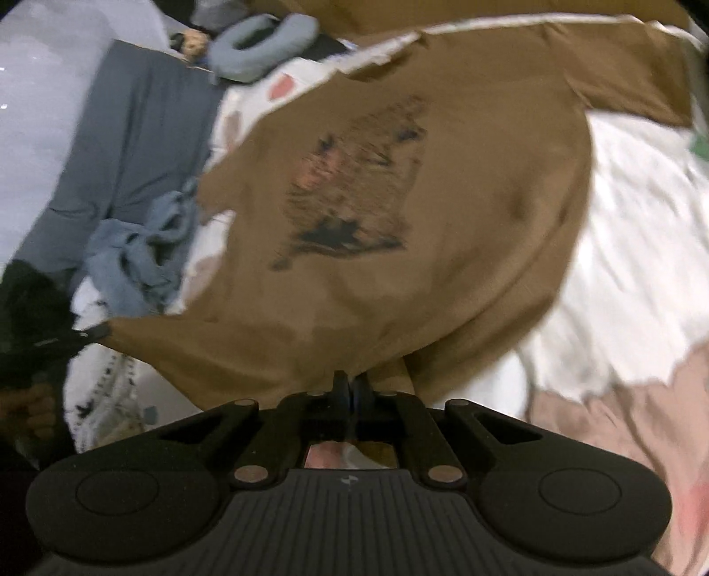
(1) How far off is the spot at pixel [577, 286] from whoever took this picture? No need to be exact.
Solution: 0.20 metres.
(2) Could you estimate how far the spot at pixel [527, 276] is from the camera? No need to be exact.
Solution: 0.22 metres.
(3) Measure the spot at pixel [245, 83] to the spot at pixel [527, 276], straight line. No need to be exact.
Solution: 0.85 metres.
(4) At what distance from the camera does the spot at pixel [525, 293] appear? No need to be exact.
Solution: 0.21 metres.
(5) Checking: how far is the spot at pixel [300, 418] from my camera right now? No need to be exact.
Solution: 0.09 metres.
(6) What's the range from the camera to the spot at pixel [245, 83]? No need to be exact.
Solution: 0.71 metres.
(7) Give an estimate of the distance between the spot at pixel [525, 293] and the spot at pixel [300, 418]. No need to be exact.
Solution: 0.19 metres.
